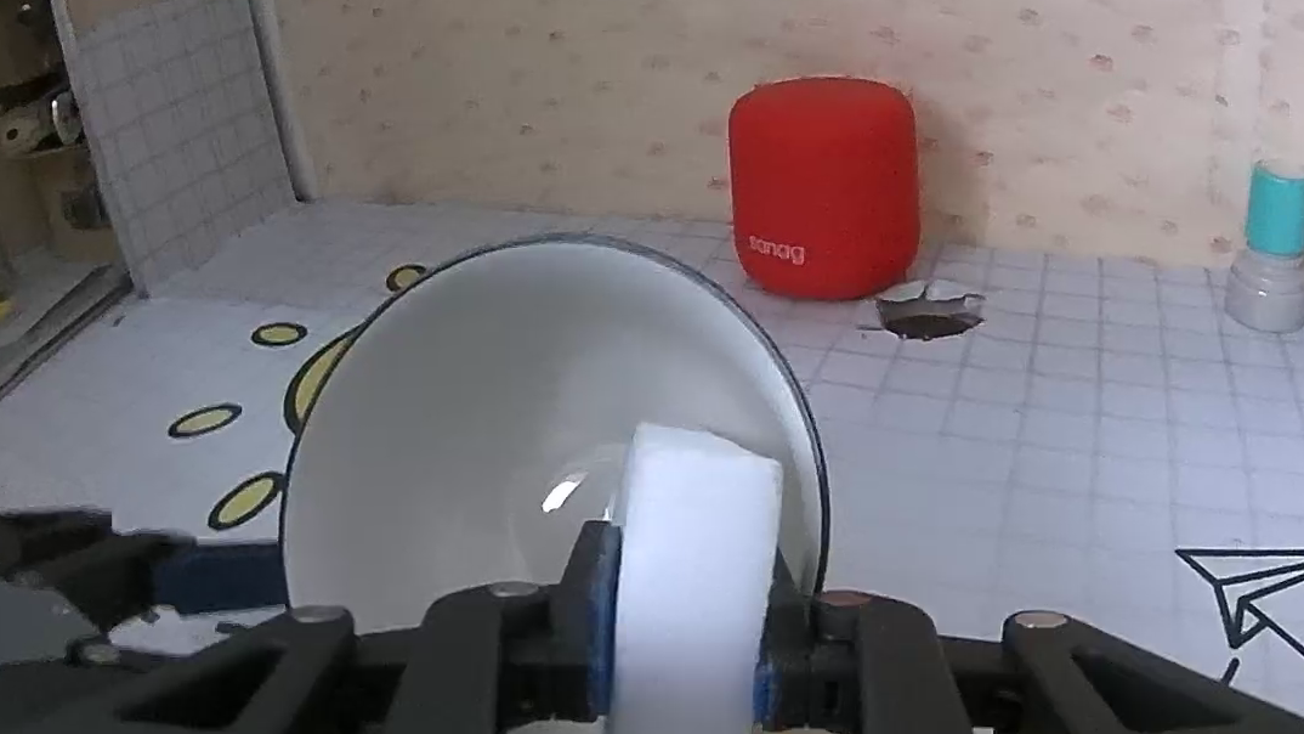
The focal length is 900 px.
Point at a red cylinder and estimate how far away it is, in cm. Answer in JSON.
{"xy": [823, 151], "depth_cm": 38.5}
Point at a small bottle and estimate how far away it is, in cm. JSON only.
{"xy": [1269, 293], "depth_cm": 33.7}
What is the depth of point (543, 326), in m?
0.194
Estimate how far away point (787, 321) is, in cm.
40.6
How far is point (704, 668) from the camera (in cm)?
10.1
